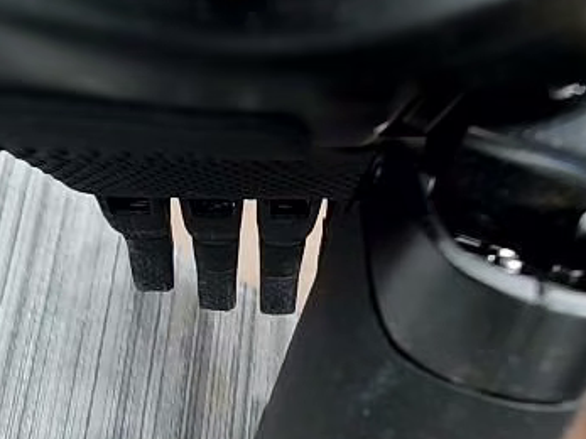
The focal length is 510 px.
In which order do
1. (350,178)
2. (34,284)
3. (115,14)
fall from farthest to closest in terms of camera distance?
(34,284) → (350,178) → (115,14)

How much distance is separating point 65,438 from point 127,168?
54.6 cm

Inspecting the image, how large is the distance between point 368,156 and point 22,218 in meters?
0.604

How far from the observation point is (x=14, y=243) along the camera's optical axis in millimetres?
573

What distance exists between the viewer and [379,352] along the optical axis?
5.9 centimetres

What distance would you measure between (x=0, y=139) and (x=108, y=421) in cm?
55.6

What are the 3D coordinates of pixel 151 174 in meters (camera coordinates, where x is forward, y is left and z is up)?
(0.087, 0.024, 0.007)

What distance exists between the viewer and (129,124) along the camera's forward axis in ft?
0.216

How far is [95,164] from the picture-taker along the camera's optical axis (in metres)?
0.082

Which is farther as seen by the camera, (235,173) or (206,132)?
(235,173)

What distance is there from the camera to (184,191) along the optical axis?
3.68 inches

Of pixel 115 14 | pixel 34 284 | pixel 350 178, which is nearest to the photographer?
pixel 115 14

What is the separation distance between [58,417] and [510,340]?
0.583m

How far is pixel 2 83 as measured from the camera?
6.0cm

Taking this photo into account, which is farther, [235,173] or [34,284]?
[34,284]

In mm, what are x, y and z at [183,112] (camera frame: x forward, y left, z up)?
(62, 13, 12)

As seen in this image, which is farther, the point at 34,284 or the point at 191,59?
the point at 34,284

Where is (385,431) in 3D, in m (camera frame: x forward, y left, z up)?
(0.061, -0.011, -0.026)

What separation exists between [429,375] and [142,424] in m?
0.576

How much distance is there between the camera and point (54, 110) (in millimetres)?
63

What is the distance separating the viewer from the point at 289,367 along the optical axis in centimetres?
7.3

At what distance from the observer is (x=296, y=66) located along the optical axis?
0.055 m
